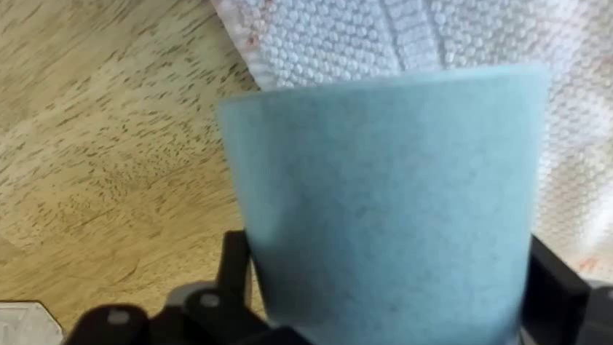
**Question:** does the blue cup located at (x=392, y=199) sit further than 200 millimetres away from the lens
Write 1 for yes and 0 for no.
**Answer:** 0

**Question:** What is the distance between the blue cup located at (x=392, y=199) and point (x=370, y=73), measured point to point, in millimeters? A rough figure will do.
**Answer:** 119 millimetres

**Question:** Let me know whether point (x=542, y=41) is farther from the camera than 90 millimetres. Write 1 for yes and 0 for no.
**Answer:** 1

**Question:** Has point (x=6, y=215) got more than 400 millimetres of space between it and the camera? Write 1 for yes and 0 for no.
**Answer:** 0

**Question:** Quick one: point (x=183, y=282) or point (x=223, y=89), which is farther out from the camera?
**Answer:** Point (x=183, y=282)

**Question:** Of point (x=295, y=16) and point (x=72, y=312), which has the smaller depth?
**Answer:** Point (x=295, y=16)

**Question:** How much distance separates the camera from point (x=370, y=73), in millimeters? A rough figure will do.
**Answer:** 225 millimetres

**Question:** distance from point (x=295, y=16) to point (x=72, y=312), in millimeters? A rough figure will do.
**Answer:** 301 millimetres

